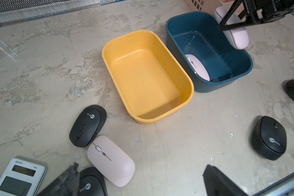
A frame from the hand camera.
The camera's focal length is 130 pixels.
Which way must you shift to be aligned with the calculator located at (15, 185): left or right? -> left
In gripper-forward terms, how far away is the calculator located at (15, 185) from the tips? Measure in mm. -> 93 mm
